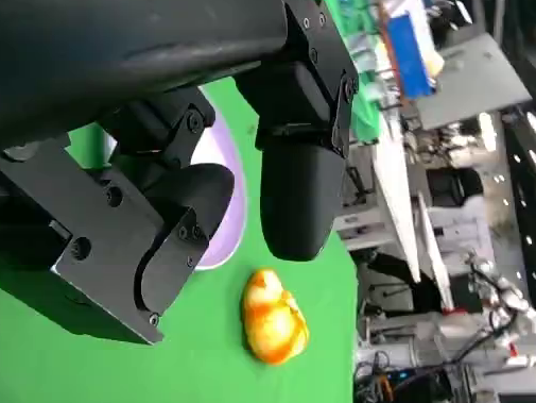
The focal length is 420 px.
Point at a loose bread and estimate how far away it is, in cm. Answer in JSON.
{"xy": [274, 316], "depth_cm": 44.3}
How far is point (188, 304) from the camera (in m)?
0.37
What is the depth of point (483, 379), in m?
2.47
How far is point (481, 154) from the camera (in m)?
5.25
